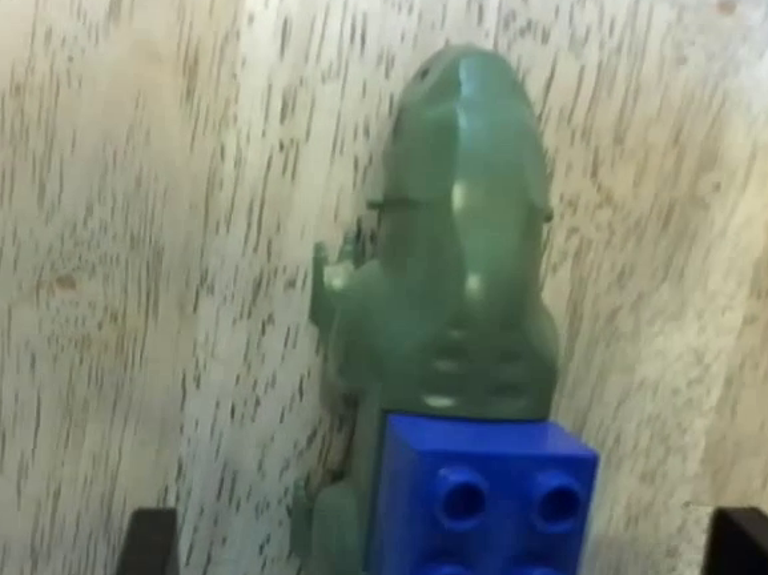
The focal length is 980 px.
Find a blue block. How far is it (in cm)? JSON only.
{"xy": [486, 525], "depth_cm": 16.5}
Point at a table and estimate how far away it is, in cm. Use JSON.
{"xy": [3, 338], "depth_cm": 22.0}
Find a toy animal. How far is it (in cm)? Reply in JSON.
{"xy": [455, 289], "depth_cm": 17.3}
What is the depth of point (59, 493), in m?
0.231
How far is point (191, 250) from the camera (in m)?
0.219
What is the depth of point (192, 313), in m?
0.223
